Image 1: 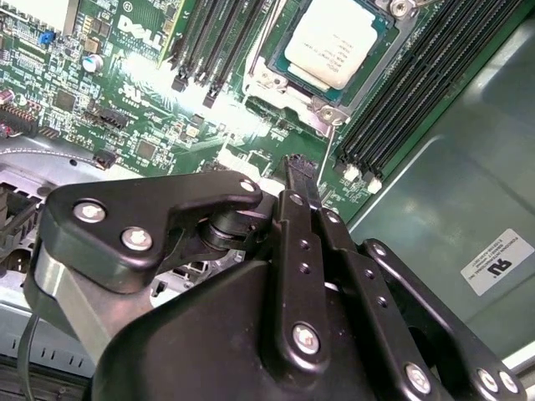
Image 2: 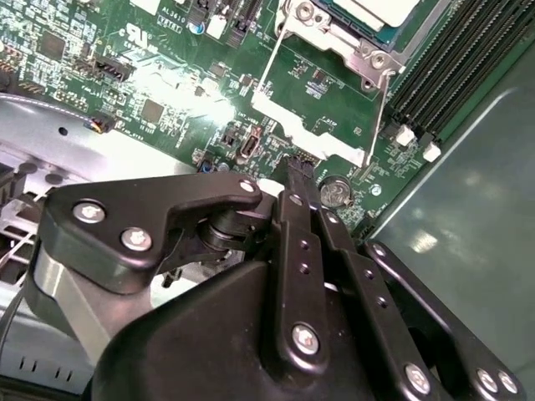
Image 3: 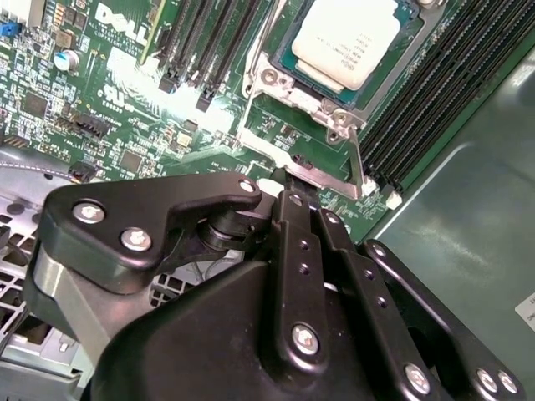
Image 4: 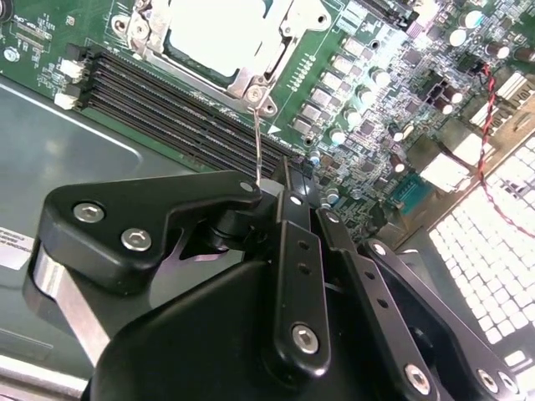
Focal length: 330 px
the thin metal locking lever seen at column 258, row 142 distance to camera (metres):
0.21
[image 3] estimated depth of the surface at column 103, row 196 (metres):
0.08
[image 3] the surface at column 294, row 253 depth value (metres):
0.09
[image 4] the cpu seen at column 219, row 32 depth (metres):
0.17
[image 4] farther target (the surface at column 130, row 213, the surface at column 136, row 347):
surface at column 130, row 213
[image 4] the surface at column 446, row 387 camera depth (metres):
0.08
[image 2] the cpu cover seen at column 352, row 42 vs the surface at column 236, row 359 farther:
cpu cover seen at column 352, row 42
